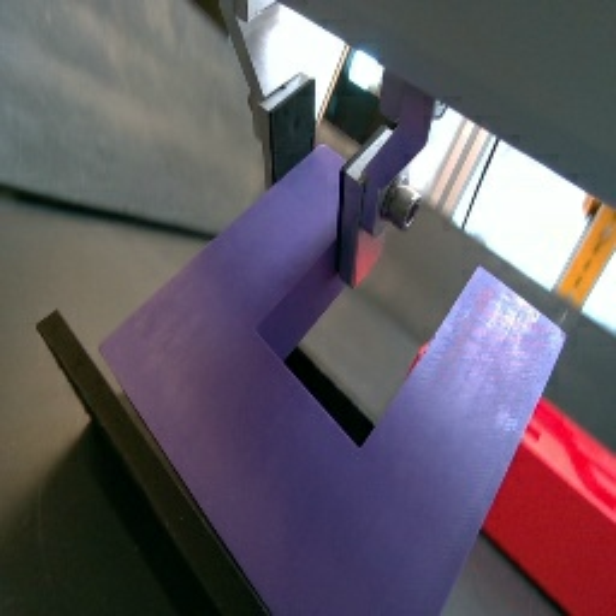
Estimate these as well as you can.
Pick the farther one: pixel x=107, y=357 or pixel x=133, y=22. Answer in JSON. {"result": "pixel x=133, y=22"}
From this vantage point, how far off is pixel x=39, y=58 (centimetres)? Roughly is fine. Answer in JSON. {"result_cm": 25}
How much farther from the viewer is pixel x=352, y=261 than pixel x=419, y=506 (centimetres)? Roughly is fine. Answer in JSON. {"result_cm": 6}
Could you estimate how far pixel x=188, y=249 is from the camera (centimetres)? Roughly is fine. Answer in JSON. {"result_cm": 33}
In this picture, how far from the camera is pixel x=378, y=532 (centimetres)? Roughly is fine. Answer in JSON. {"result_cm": 13}
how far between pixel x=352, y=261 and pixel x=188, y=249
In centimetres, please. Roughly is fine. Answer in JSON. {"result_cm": 19}
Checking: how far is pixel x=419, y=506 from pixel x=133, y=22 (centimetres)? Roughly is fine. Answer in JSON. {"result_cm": 37}
